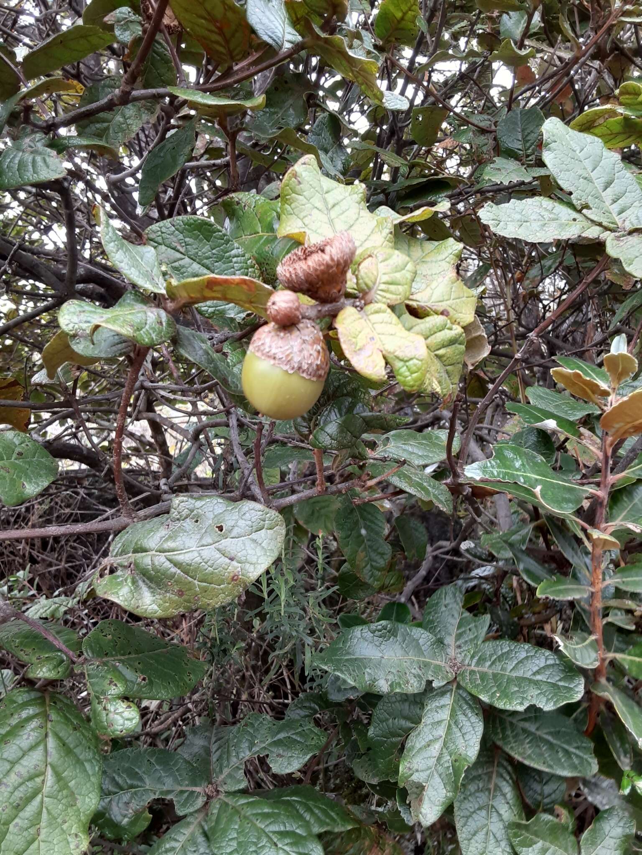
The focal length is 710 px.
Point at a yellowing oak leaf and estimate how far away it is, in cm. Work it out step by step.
Position in the image: (222, 292)
Opposite edges: (167, 288), (271, 295)
Size in the image = sqrt((271 - 167)^2 + (295 - 288)^2) = 104 px
Actual size ≈ 2.3 cm
Depth = focal length * actual size / size in the image = 710 * 2.3 / 104 = 15.7 cm
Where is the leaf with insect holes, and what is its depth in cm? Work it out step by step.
Position in the image: (192, 557)
Opposite edges: (96, 591), (284, 524)
Size in the image = sqrt((284 - 96)^2 + (591 - 524)^2) = 200 px
Actual size ≈ 5.6 cm
Depth = focal length * actual size / size in the image = 710 * 5.6 / 200 = 19.9 cm
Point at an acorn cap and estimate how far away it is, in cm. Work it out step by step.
Position in the image: (293, 349)
Opposite edges: (253, 335), (329, 361)
Size in the image = sqrt((329 - 253)^2 + (361 - 335)^2) = 80 px
Actual size ≈ 1.8 cm
Depth = focal length * actual size / size in the image = 710 * 1.8 / 80 = 16.0 cm
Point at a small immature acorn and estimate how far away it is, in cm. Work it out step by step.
Position in the image: (285, 369)
Opposite edges: (268, 416), (304, 319)
Size in the image = sqrt((304 - 268)^2 + (416 - 319)^2) = 103 px
Actual size ≈ 2.3 cm
Depth = focal length * actual size / size in the image = 710 * 2.3 / 103 = 15.9 cm
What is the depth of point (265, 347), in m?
0.157
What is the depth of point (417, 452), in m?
0.247
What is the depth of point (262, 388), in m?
0.159
